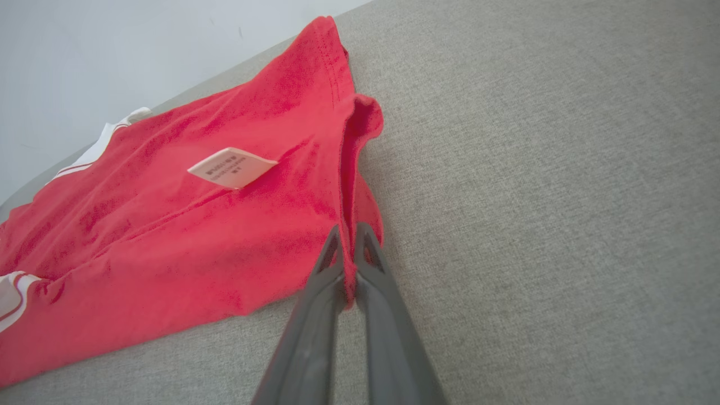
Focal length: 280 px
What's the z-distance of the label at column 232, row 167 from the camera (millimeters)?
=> Looks like 166 mm.
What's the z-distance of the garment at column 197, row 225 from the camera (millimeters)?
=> Approximately 182 mm.
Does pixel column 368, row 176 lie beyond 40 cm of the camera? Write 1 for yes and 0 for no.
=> 0
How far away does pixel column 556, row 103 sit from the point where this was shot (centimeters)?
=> 15.2 cm from the camera.
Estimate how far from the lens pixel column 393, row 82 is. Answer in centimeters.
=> It's 20.4 cm away.
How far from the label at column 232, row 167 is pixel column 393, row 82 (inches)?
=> roughly 5.2 in
